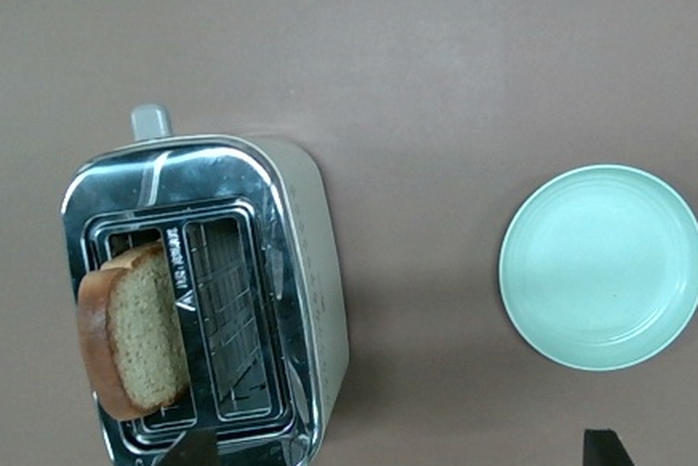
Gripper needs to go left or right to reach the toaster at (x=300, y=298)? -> Left, I think.
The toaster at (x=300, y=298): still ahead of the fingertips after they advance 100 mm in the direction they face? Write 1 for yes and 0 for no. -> 1
